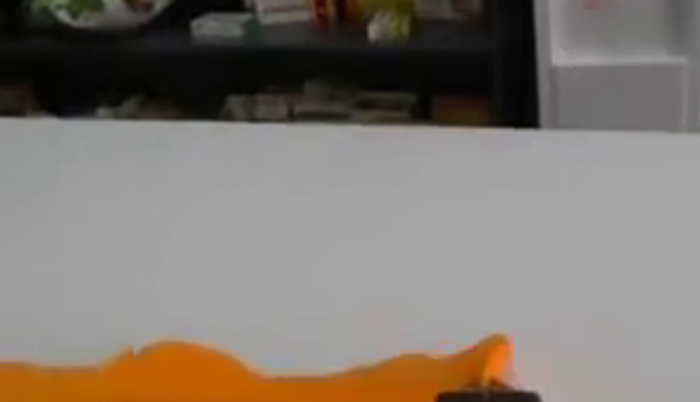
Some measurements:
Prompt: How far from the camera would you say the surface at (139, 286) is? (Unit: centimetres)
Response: Around 39.2 centimetres.

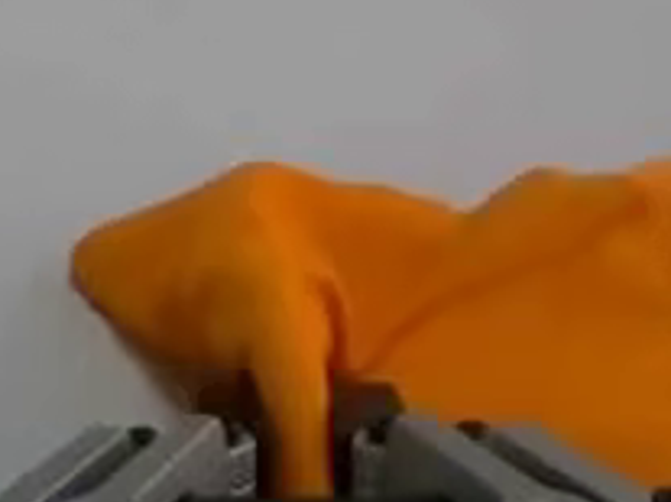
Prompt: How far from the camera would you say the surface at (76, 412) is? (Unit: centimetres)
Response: Around 22.3 centimetres.

